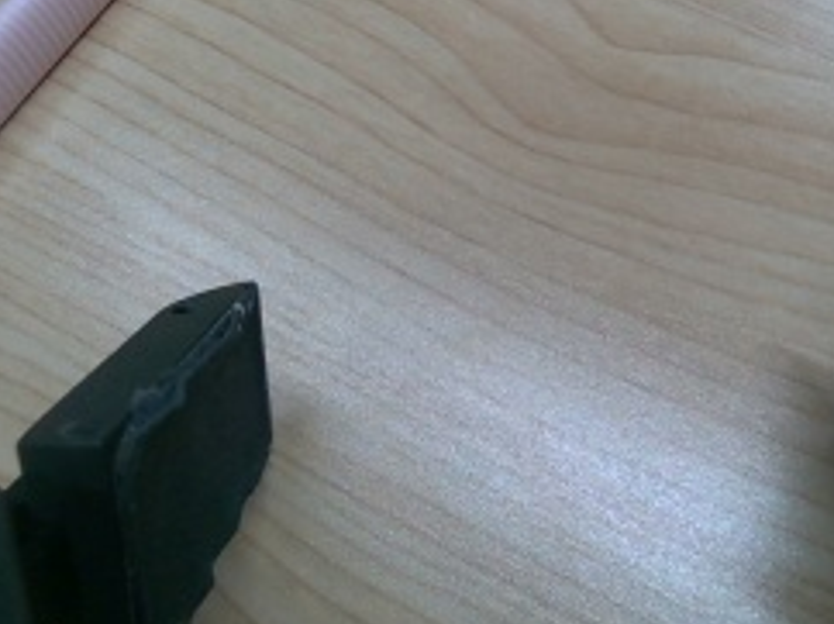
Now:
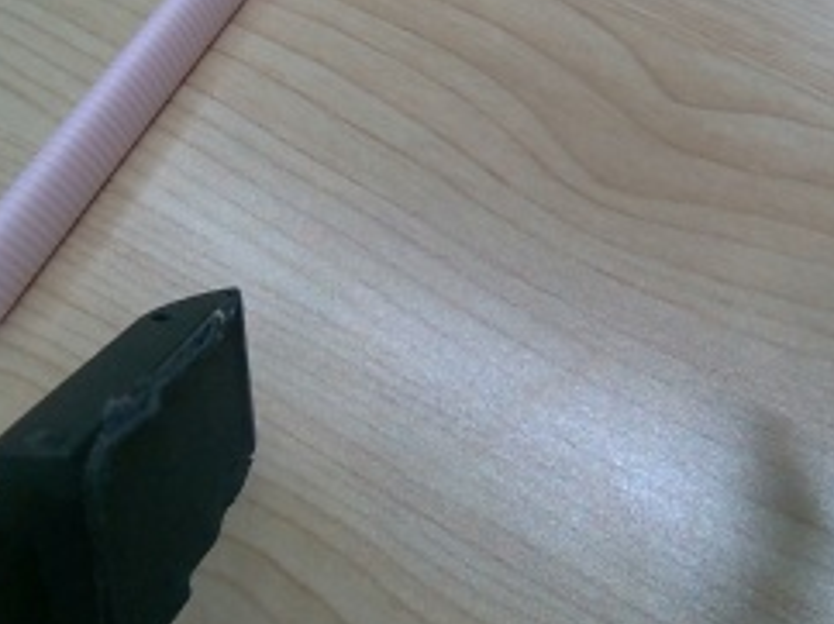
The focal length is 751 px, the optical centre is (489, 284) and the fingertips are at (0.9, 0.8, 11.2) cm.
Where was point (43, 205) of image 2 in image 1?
out of view
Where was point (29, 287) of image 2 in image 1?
out of view
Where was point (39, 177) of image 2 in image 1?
out of view
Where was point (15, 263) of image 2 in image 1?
out of view
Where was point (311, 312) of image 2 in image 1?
[212, 267]
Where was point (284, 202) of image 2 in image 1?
[188, 155]
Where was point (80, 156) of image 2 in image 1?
out of view
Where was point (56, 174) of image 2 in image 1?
out of view
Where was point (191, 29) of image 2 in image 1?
out of view
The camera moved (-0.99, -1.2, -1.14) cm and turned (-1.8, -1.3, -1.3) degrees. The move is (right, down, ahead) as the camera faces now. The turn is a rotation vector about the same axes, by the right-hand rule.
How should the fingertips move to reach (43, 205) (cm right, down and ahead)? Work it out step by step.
Same point in image 1: out of view, so can't triangulate
Depth ≈ 12.9 cm
Right of the camera = (x - centre x) · depth / focal length = (43 - 489) · 12.9 / 751 = -7.7 cm
Down from the camera = (y - centre y) · depth / focal length = (205 - 284) · 12.9 / 751 = -1.4 cm
From the fingertips = (right, down, depth) - fingertips = (-7.7, -1.4, 12.9) - (0.9, 0.8, 11.2) = (-8.6, -2.2, 1.7) cm
Between the fingers? no
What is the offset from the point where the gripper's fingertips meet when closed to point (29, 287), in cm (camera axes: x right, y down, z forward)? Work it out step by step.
Same point in image 1: out of view, so can't triangulate
Depth ≈ 13.2 cm
Right of the camera = (x - centre x) · depth / focal length = (29 - 489) · 13.2 / 751 = -8.1 cm
Down from the camera = (y - centre y) · depth / focal length = (287 - 284) · 13.2 / 751 = 0.1 cm
From the fingertips = (right, down, depth) - fingertips = (-8.1, 0.1, 13.2) - (0.9, 0.8, 11.2) = (-9.0, -0.7, 2.0) cm
Between the fingers? no
